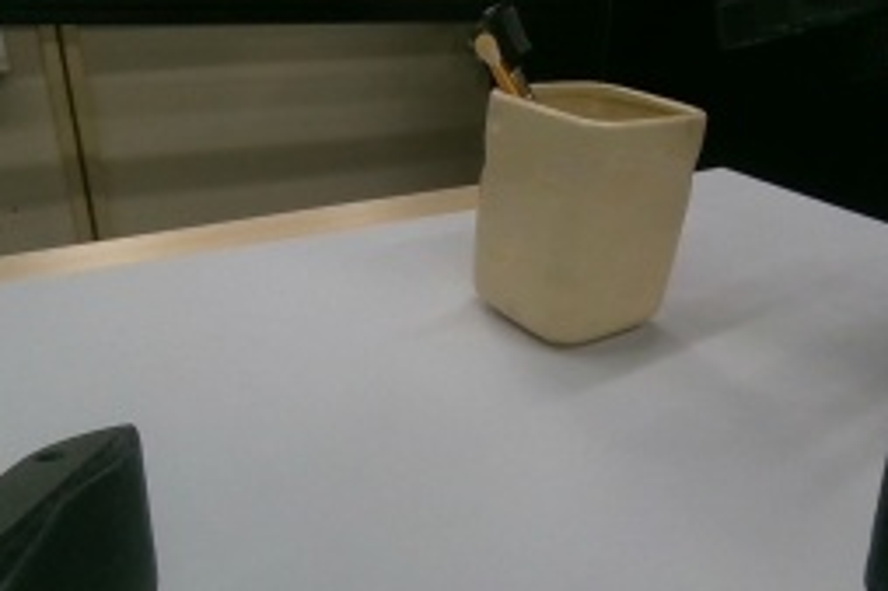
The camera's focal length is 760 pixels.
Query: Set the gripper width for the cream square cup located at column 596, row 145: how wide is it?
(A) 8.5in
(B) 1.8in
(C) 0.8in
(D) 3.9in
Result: D
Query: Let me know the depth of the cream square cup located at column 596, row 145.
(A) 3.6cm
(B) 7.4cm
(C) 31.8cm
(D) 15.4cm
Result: C
